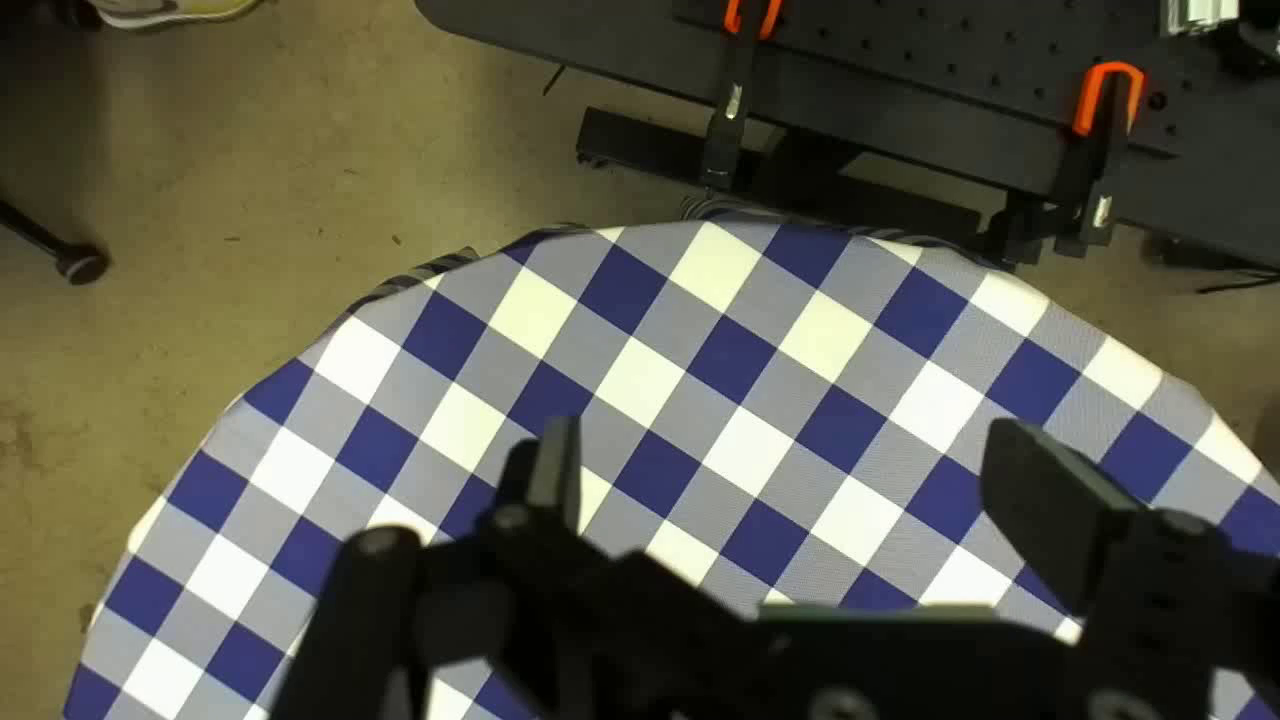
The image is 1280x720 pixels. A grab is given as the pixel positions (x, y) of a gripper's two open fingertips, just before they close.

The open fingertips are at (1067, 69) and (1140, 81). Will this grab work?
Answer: No

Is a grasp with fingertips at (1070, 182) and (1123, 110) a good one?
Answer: No

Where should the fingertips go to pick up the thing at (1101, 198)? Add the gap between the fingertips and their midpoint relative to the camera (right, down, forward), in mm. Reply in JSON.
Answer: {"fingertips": [[1058, 147], [1123, 179]], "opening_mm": 42, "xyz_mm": [259, -115, 424]}

